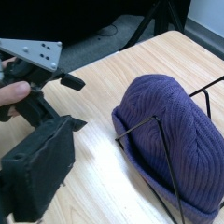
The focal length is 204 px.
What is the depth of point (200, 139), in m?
0.20
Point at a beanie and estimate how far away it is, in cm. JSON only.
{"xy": [175, 140], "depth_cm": 21.9}
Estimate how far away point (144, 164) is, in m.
0.31
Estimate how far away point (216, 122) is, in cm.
40.2
